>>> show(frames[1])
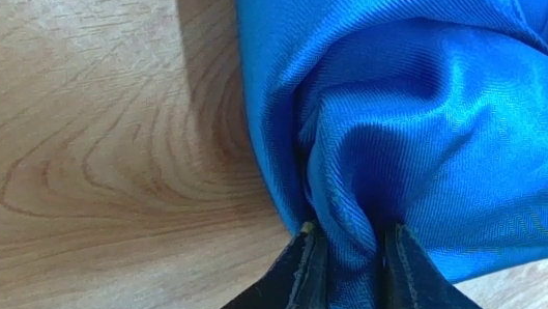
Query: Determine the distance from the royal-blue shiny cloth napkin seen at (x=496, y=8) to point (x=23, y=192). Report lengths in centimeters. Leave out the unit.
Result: 10.5
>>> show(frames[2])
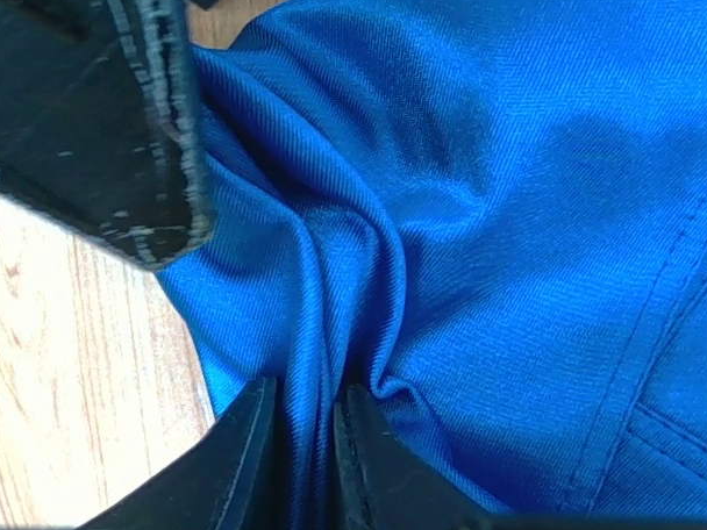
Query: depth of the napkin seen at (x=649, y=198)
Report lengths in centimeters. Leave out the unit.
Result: 14.8
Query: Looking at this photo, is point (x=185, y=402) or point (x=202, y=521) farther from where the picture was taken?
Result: point (x=185, y=402)
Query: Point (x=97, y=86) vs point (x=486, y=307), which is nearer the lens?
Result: point (x=97, y=86)
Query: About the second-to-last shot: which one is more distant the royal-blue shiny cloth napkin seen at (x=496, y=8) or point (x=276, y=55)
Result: royal-blue shiny cloth napkin seen at (x=496, y=8)
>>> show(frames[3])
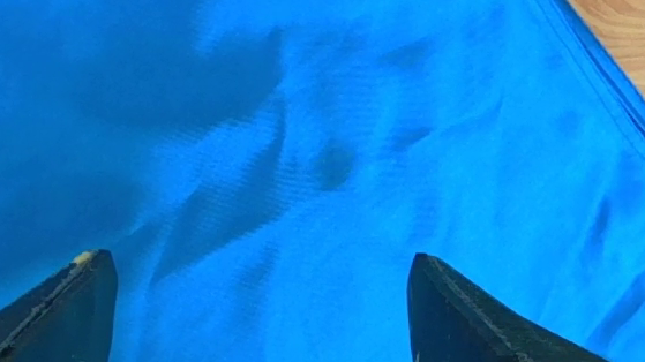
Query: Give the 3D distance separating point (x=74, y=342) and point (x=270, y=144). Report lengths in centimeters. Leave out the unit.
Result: 14.3
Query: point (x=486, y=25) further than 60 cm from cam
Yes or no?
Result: No
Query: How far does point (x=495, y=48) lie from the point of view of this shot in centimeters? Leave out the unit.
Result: 28.6
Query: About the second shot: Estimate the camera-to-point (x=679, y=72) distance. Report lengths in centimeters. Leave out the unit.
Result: 14.6
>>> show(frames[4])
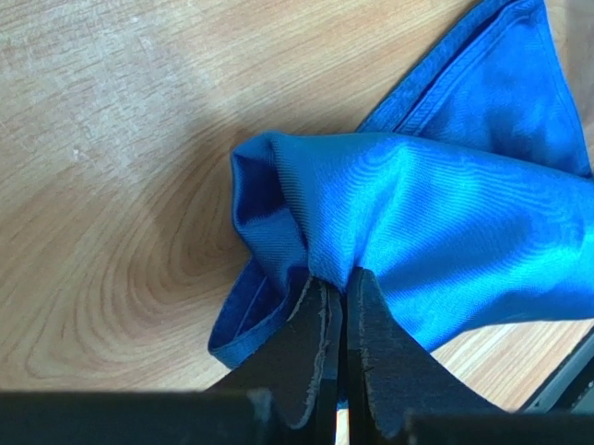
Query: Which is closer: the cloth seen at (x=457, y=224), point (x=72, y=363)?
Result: point (x=72, y=363)
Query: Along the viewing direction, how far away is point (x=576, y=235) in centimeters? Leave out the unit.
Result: 19.0
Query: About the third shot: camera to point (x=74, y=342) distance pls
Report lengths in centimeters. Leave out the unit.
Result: 11.5
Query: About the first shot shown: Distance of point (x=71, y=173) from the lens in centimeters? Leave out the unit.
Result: 12.1
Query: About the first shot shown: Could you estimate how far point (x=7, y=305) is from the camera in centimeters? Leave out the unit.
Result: 12.4
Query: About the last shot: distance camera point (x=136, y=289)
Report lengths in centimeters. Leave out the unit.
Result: 15.2
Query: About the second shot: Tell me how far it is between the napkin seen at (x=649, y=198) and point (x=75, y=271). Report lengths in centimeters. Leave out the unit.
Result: 11.8
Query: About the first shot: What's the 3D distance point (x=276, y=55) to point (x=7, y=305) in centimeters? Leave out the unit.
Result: 6.5
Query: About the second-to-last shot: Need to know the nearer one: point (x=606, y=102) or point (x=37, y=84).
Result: point (x=37, y=84)
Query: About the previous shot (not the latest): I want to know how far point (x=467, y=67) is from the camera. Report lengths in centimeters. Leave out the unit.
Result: 28.2
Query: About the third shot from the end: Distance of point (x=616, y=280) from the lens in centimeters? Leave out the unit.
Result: 14.7
